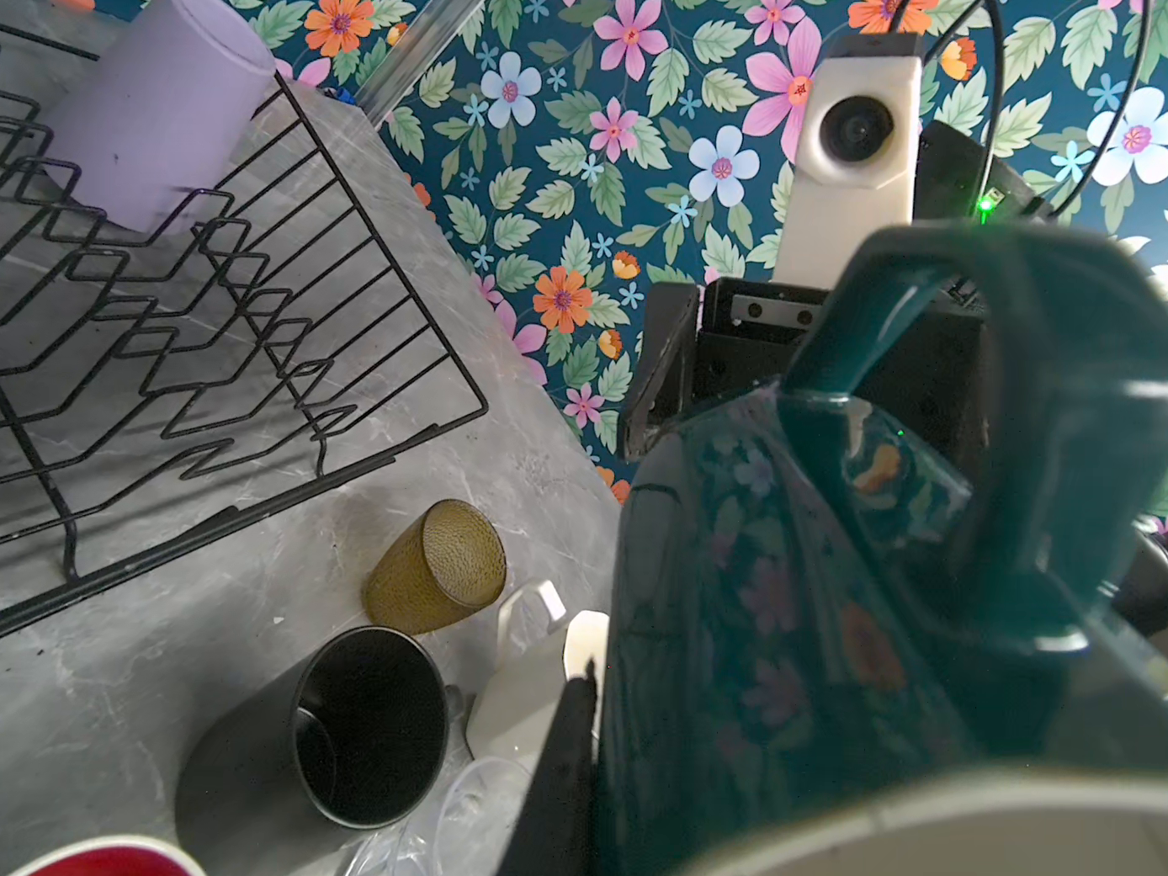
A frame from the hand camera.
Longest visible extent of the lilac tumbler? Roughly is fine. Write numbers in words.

One hundred forty-three millimetres

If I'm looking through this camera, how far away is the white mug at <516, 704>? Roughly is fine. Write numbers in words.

Three hundred sixty-six millimetres

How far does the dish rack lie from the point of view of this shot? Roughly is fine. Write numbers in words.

Three hundred twenty-eight millimetres

